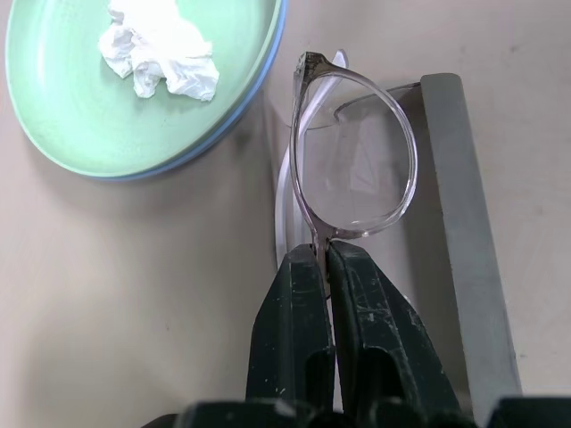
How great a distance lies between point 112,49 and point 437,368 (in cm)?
25.2

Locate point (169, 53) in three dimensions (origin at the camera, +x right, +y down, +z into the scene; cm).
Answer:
(-6.7, -9.3, 19.6)

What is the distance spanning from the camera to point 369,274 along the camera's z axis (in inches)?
3.05

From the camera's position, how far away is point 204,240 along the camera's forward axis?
0.666ft

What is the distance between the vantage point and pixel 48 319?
24.2 cm

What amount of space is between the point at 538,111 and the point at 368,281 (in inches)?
6.33

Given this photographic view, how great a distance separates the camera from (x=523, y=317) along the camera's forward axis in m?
0.164

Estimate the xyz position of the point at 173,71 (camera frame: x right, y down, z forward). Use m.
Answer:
(-0.065, -0.082, 0.196)

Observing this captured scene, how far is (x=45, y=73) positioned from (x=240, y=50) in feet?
0.473

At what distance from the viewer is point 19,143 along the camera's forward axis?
0.258 m

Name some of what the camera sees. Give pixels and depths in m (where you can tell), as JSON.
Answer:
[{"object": "light blue plate", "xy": [234, 117], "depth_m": 0.183}, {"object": "glasses", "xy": [352, 156]}, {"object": "mint green plate", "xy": [81, 117], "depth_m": 0.231}, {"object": "crumpled white tissue", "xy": [161, 49], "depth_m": 0.198}]

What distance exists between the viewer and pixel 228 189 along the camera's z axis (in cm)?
20.0

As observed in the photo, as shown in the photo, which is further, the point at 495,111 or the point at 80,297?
the point at 80,297

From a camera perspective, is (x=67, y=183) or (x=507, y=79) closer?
(x=507, y=79)

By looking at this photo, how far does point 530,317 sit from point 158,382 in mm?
203

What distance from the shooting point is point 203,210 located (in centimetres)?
20.4

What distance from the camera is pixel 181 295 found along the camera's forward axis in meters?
0.206
